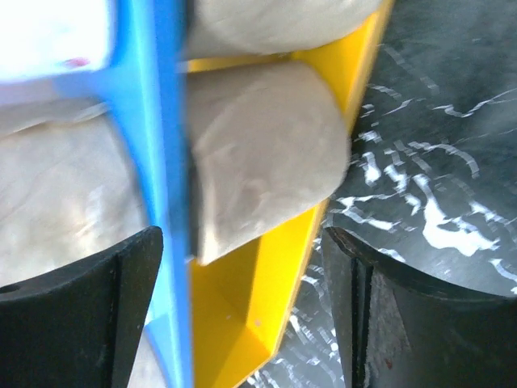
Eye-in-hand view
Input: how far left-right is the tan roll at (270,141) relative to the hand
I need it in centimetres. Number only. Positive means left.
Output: -1.5
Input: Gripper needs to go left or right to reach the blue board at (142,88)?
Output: left
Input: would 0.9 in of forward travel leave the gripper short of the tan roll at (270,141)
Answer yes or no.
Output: Yes
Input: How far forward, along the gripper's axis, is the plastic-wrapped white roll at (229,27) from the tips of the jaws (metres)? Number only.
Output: 0.051
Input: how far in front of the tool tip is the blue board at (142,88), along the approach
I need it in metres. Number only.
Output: 0.026
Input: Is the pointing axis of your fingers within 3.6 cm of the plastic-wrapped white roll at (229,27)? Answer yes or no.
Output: No
